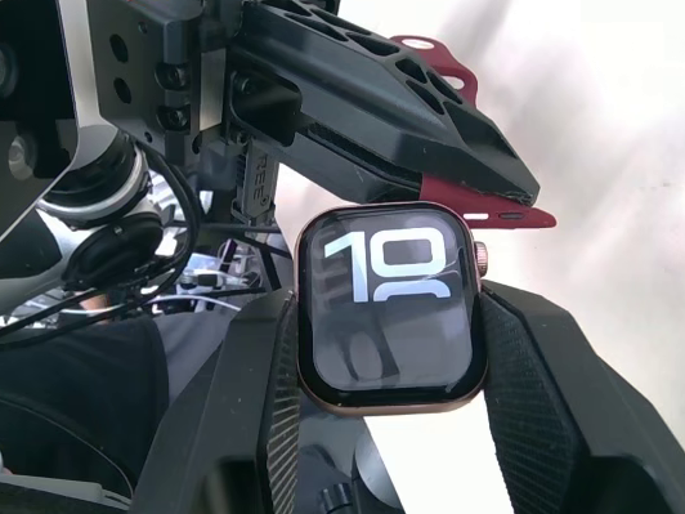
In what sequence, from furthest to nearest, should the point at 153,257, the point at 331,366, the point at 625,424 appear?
the point at 153,257
the point at 331,366
the point at 625,424

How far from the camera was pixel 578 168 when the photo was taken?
148 mm

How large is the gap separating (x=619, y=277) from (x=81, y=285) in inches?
11.28

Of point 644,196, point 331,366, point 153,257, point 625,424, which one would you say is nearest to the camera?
point 625,424

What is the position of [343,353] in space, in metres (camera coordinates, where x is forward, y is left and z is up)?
(0.091, 0.000, -0.017)

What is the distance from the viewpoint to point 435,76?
0.107 m

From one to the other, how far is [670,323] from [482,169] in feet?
0.209

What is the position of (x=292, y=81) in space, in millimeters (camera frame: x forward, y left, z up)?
(104, 10, 36)

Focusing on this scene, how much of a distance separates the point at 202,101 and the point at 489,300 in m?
0.073

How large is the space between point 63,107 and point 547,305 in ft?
0.335

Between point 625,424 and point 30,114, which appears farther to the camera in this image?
point 30,114

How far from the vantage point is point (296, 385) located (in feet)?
0.283

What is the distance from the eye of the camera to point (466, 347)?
9.1 centimetres

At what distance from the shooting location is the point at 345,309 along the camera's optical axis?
9.5 cm

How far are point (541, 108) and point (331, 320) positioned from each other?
112mm

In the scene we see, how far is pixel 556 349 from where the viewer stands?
7.0 cm

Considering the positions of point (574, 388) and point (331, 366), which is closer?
point (574, 388)

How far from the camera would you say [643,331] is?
0.413 feet

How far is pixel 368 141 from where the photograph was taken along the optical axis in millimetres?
100

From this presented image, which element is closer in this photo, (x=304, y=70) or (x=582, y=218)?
(x=304, y=70)

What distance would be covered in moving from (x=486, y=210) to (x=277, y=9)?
0.062 metres

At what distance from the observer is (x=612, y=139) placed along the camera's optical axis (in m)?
0.141

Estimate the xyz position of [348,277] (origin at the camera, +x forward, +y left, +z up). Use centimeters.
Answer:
(9.7, -0.1, -0.4)
